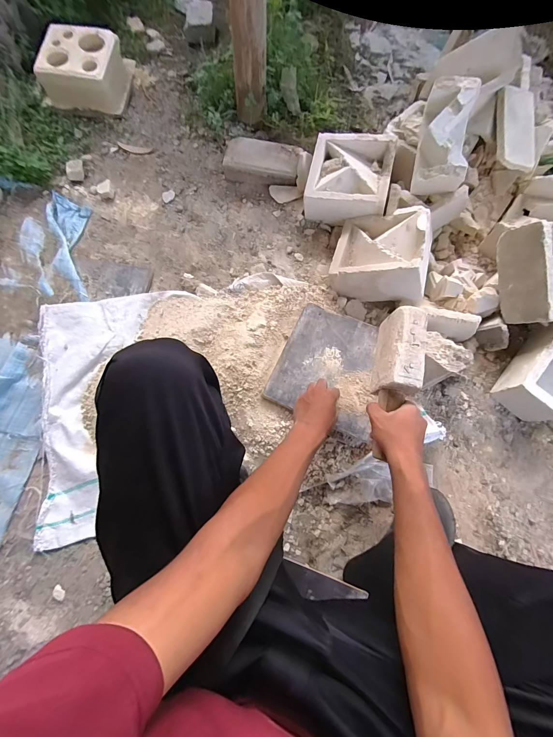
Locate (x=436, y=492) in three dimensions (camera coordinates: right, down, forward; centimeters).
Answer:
(32.1, 24.9, 63.0)

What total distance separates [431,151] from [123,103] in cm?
98.1

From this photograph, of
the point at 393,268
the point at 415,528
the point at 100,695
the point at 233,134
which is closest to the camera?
the point at 100,695

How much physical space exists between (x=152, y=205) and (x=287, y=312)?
0.535 meters

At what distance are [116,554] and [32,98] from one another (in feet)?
4.625

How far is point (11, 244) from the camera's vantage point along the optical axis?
0.840 m

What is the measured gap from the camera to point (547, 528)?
63.6 centimetres

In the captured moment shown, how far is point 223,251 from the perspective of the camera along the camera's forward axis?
844 millimetres

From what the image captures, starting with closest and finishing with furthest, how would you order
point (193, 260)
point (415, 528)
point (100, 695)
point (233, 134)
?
1. point (100, 695)
2. point (415, 528)
3. point (193, 260)
4. point (233, 134)

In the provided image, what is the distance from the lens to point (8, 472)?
0.668 metres

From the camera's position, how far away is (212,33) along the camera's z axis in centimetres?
110.3

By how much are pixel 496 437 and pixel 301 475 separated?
52.3cm

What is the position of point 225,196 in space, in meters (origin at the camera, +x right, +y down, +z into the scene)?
(-0.145, -0.494, 0.898)

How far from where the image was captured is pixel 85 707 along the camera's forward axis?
0.177m

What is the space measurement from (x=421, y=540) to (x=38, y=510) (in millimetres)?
714

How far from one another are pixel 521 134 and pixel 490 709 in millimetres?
1128

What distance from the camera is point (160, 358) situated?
0.319 meters

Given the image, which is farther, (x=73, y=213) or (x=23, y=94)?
(x=23, y=94)

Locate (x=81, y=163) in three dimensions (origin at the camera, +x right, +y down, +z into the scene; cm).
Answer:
(-58.8, -61.9, 94.5)

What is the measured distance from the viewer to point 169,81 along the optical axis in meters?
1.069

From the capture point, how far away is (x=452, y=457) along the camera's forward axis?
2.246 ft

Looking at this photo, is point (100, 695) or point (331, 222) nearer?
point (100, 695)

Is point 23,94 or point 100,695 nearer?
point 100,695
